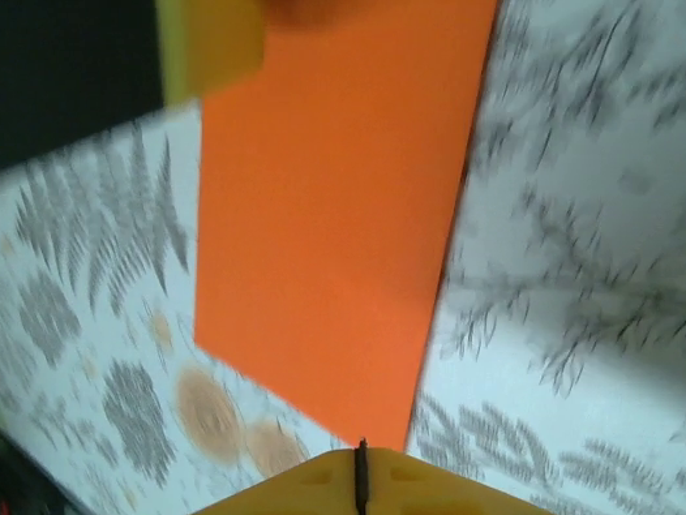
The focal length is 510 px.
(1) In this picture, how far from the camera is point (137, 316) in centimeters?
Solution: 22.7 centimeters.
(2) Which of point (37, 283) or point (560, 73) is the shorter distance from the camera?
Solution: Point (560, 73).
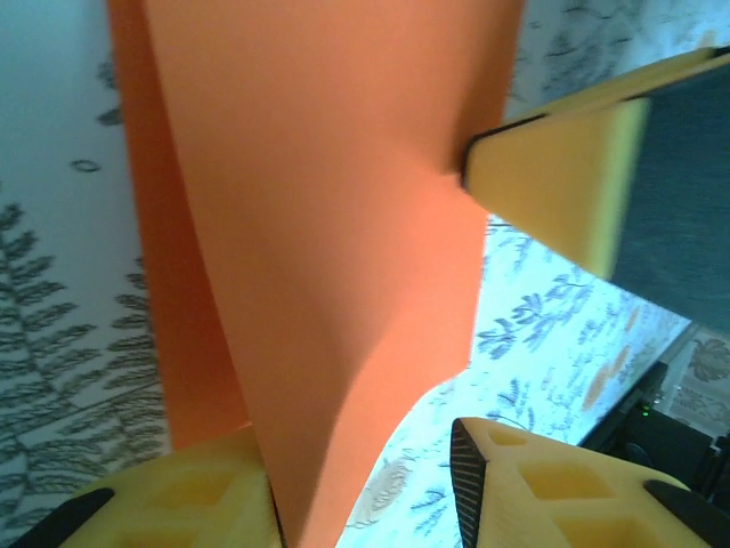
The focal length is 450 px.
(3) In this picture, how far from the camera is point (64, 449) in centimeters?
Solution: 7.3 centimeters.
